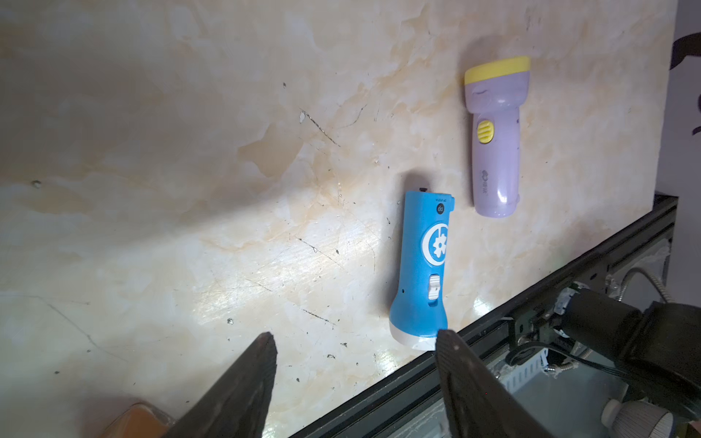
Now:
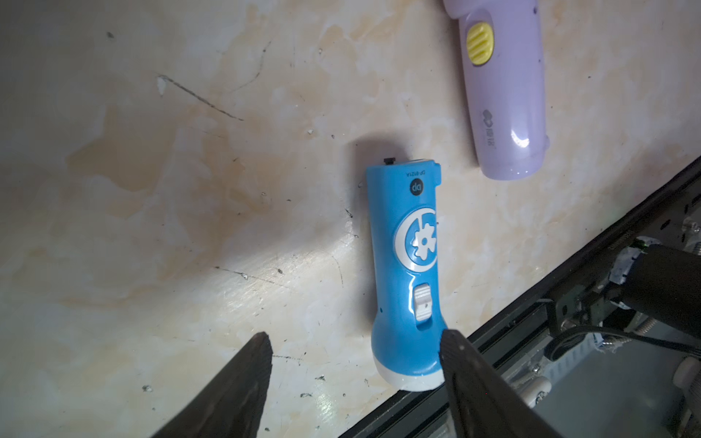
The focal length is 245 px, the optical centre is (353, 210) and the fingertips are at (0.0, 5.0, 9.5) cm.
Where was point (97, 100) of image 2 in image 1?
[266, 118]
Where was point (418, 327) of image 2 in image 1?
[428, 304]
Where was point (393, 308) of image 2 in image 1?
[413, 287]
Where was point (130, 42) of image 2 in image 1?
[293, 90]
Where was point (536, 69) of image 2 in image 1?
[515, 153]
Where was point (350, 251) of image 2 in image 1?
[384, 248]
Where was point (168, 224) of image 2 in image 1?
[280, 202]
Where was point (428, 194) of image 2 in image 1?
[446, 215]
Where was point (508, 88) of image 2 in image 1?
[499, 161]
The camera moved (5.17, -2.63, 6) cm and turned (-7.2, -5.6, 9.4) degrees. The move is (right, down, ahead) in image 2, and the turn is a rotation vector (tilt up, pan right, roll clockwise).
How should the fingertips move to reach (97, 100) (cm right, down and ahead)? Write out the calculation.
In image 1: (266, 118)
Lens distortion: small
With the camera's turn undone = (266, 118) rotated by (7.2, 5.6, -9.4) degrees = (272, 99)
Disparity in x = 272 - 97 = 175 px
Pixels from centre = 272 - 353 = -81 px
Depth = (focal length × move right - pixels from centre × move ahead) / disparity = (245 × 5.17 - (-81) × 6) / 175 = (1266.65 - (-486)) / 175 = 1752.65 / 175 = 10.0 cm
Right of the camera ≈ -10.5 cm
Down from the camera ≈ -4.3 cm
Offset = (right, down, depth) - fingertips = (-10.5, -4.3, 10.0) - (0.0, 5.0, 9.5) = (-10.5, -9.3, 0.5) cm
If I closed now, would that point be between the fingertips? no
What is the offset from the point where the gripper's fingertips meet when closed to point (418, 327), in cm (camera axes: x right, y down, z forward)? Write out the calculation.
In image 1: (428, 304)
Lens distortion: small
With the camera's turn undone = (428, 304) rotated by (7.2, 5.6, -9.4) degrees = (464, 258)
Disparity in y = 258 - 327 = -69 px
Pixels from centre = 258 - 210 = 48 px
Depth = (focal length × move down - pixels from centre × move ahead) / disparity = (245 × (-2.63) - 48 × 6) / (-69) = (-644.35 - 288) / (-69) = -932.35 / (-69) = 13.5 cm
Right of the camera ≈ 3.6 cm
Down from the camera ≈ 6.1 cm
Offset = (right, down, depth) - fingertips = (3.6, 6.1, 13.5) - (0.0, 5.0, 9.5) = (3.6, 1.1, 4.0) cm
If I closed now, would that point be between the fingertips? no
